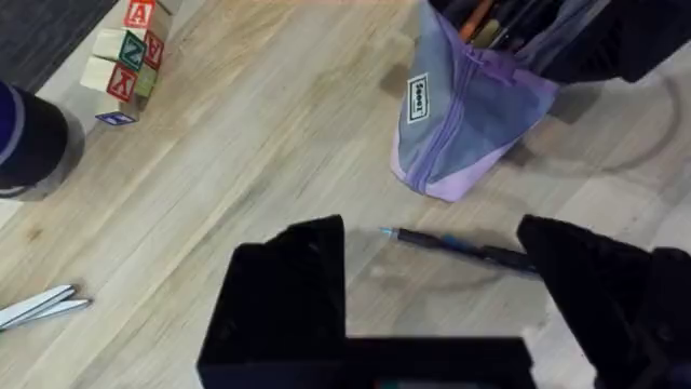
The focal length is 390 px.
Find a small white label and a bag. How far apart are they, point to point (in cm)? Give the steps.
Small white label: at (418, 96), depth ~ 32.2 cm
Bag: at (476, 98), depth ~ 28.4 cm
Difference in the image plane ~ 3.6 cm
Depth difference = 32.2 - 28.4 = 3.8 cm
Total distance = sqrt(difference in the image plane**2 + depth difference**2) = sqrt(3.6**2 + 3.8**2) = 5.2 cm
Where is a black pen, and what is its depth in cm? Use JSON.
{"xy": [500, 257], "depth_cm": 33.3}
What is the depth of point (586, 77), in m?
0.271
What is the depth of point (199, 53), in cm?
42.1
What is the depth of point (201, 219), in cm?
39.1
